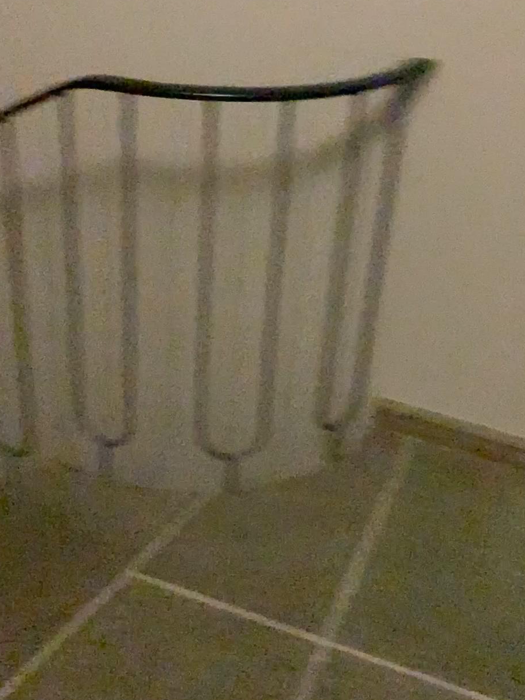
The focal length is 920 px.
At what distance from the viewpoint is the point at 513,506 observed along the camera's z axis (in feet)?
6.77

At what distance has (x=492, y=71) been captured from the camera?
1793mm

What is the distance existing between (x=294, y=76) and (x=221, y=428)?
101 centimetres

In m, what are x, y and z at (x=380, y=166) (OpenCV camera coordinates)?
(0.26, -0.40, 1.99)

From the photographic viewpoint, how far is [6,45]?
86.1 inches

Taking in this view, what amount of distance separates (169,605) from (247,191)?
940mm

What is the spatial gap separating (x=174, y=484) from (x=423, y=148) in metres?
1.26

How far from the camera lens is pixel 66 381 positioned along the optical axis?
8.68 feet

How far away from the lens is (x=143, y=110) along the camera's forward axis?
214cm

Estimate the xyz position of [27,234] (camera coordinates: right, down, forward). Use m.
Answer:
(-0.63, -0.31, 2.45)

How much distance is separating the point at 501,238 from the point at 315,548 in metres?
0.77

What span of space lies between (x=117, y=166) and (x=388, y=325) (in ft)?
2.52

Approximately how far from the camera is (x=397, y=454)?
2.22 meters

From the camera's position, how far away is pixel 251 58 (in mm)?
1972

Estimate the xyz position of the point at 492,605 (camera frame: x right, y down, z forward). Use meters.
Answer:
(0.45, 0.50, 1.83)

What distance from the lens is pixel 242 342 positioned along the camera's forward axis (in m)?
2.36

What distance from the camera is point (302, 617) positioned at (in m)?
1.77

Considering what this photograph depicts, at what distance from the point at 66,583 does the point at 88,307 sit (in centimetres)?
88
